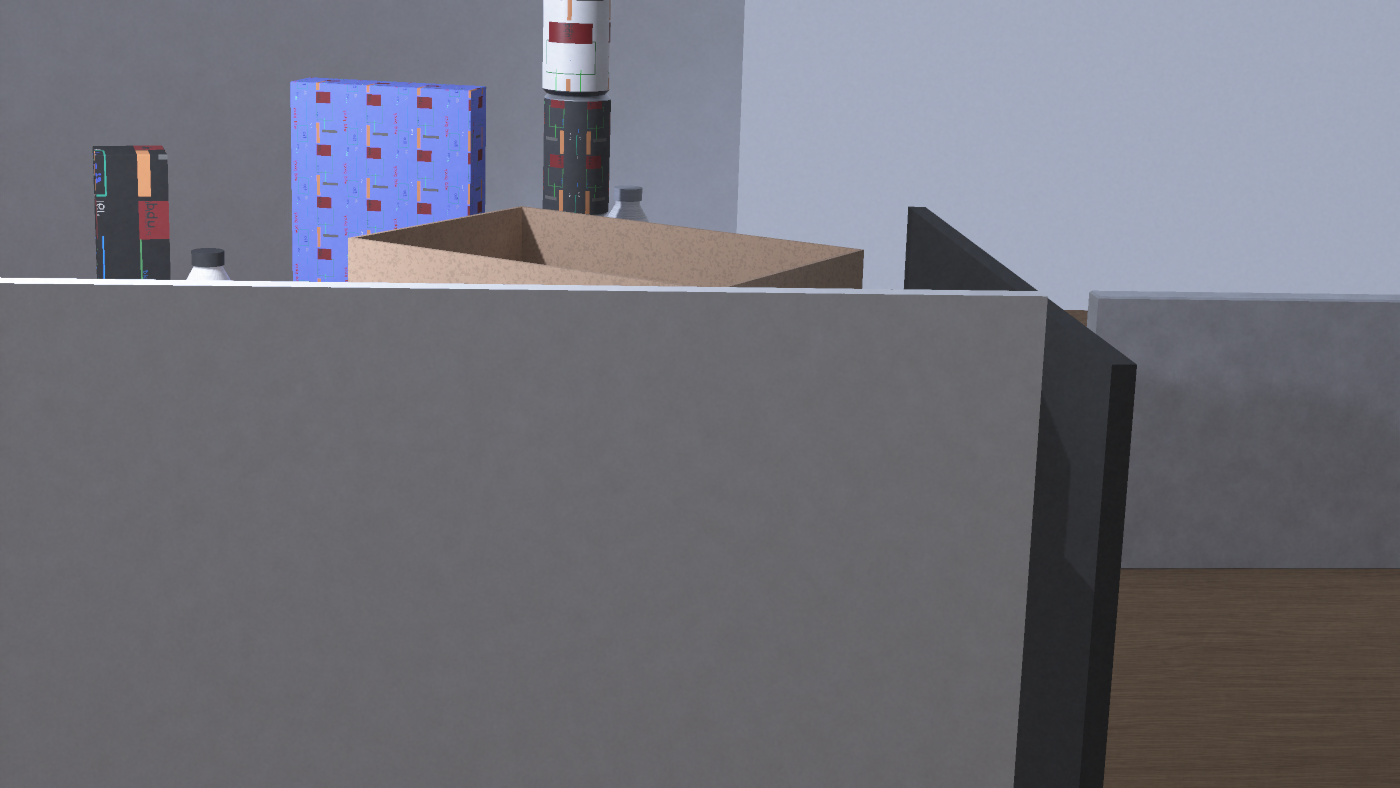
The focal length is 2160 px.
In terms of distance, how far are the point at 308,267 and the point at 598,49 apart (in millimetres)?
380

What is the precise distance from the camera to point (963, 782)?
1646 millimetres

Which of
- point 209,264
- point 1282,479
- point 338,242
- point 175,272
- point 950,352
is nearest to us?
point 950,352

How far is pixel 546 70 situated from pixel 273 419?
691 millimetres

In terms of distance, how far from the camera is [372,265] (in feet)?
6.241

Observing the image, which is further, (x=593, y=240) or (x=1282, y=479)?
(x=1282, y=479)

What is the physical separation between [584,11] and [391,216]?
0.291 meters

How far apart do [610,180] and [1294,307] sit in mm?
3488

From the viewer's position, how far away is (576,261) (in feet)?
6.889

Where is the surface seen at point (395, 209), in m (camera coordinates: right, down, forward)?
(-0.307, -0.186, 2.174)

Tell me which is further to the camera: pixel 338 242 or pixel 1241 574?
pixel 1241 574

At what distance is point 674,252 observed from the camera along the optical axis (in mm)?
2039

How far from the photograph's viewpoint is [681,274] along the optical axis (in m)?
2.039

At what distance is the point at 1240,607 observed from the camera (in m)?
4.002

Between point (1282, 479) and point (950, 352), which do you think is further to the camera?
point (1282, 479)

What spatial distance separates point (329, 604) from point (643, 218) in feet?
2.627

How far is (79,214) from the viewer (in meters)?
5.743

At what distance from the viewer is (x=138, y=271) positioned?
208.7 cm

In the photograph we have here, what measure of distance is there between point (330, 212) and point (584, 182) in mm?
269

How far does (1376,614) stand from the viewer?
13.082ft

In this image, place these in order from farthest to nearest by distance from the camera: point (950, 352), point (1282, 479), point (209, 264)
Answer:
1. point (1282, 479)
2. point (209, 264)
3. point (950, 352)

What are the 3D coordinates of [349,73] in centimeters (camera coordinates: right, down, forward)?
(-103.0, -94.2, 633.6)

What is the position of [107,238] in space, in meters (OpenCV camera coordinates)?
(-0.569, -0.149, 2.071)
